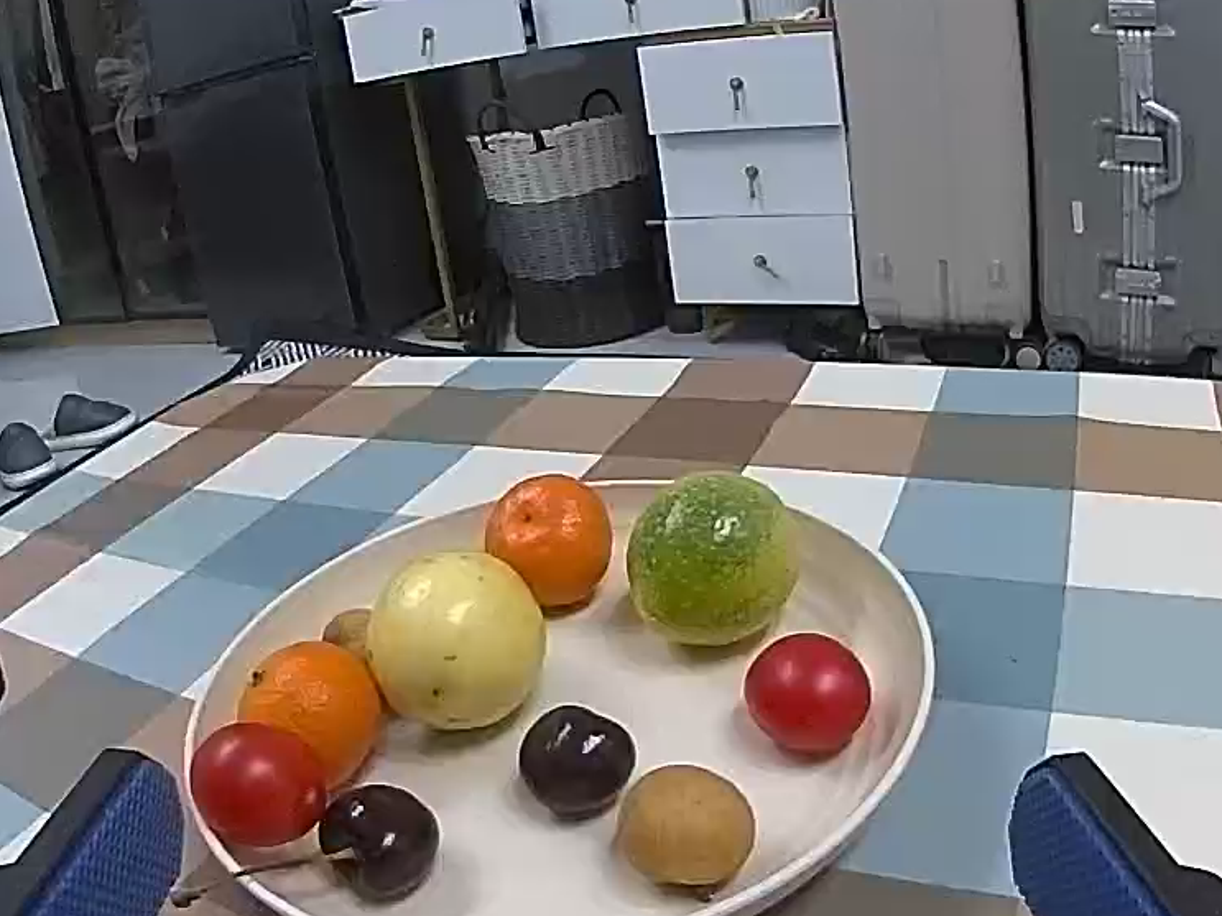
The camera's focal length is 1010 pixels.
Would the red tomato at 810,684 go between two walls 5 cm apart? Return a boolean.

true

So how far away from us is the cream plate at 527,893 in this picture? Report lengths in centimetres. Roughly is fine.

approx. 26 cm

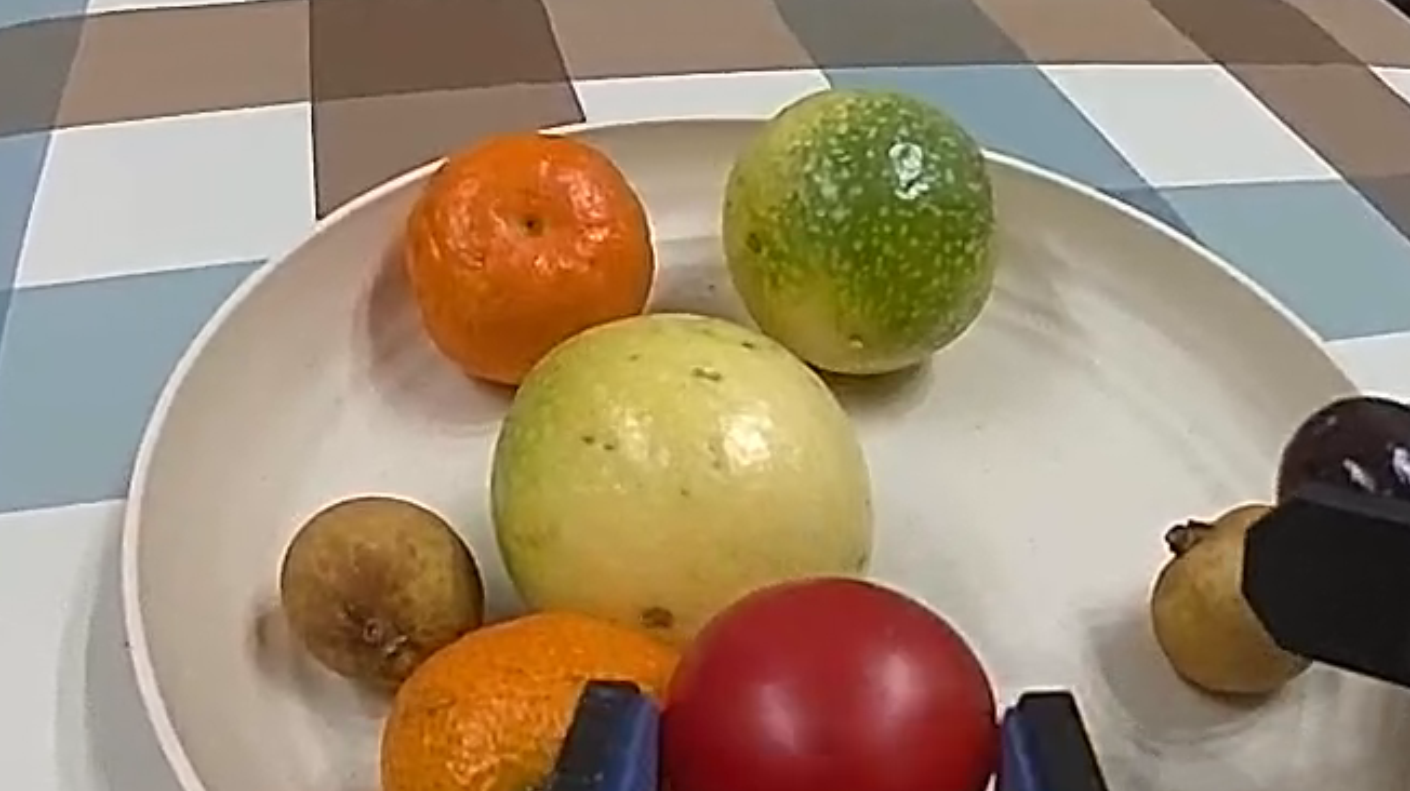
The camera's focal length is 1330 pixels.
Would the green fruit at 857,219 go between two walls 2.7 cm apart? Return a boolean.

false

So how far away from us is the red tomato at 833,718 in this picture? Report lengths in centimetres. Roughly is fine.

approx. 12 cm

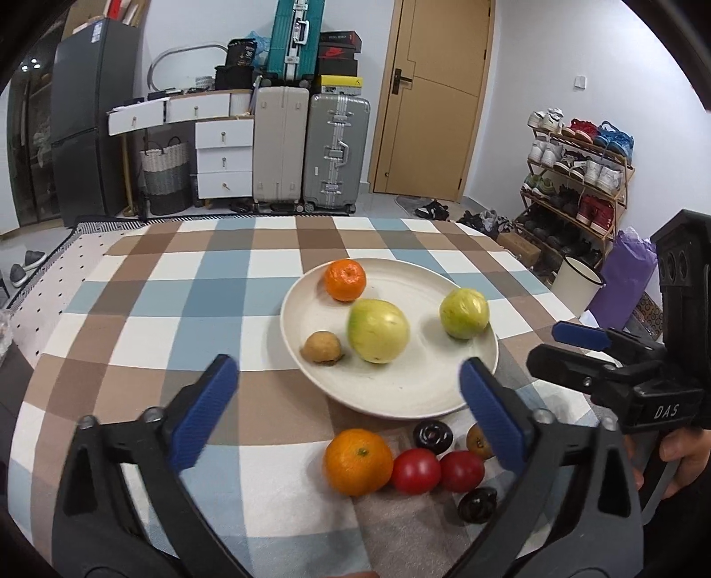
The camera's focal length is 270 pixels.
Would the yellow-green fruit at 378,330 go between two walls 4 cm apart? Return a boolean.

false

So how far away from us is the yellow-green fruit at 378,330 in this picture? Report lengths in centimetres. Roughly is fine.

approx. 25 cm

